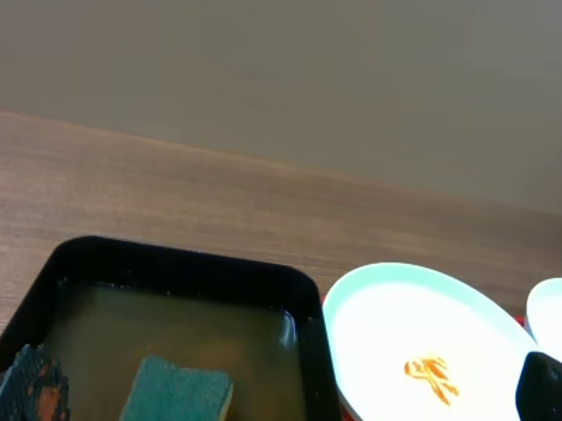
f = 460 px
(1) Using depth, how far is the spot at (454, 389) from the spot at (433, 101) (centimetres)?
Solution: about 40.4 cm
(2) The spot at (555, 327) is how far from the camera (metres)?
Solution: about 0.400 m
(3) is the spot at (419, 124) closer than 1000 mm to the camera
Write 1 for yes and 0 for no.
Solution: 1
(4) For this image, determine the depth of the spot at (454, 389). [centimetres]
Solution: about 32.0 cm
